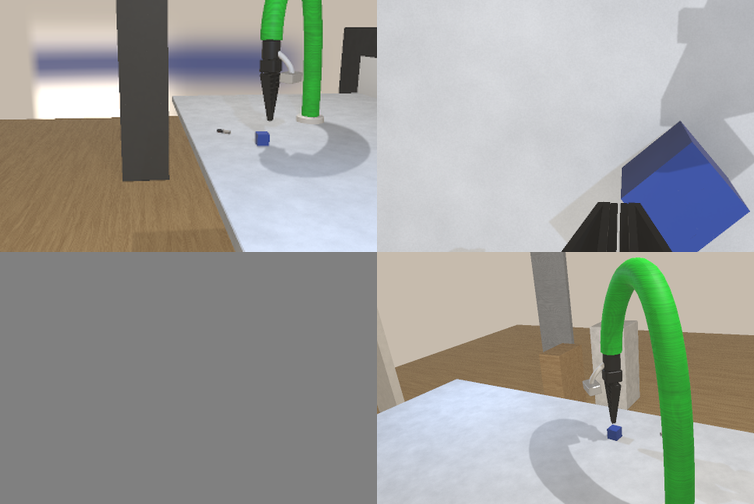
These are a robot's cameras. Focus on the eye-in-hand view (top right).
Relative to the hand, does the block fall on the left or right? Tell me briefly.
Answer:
Looks like right.
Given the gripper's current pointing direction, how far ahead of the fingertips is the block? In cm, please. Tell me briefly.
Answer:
3.1 cm ahead.
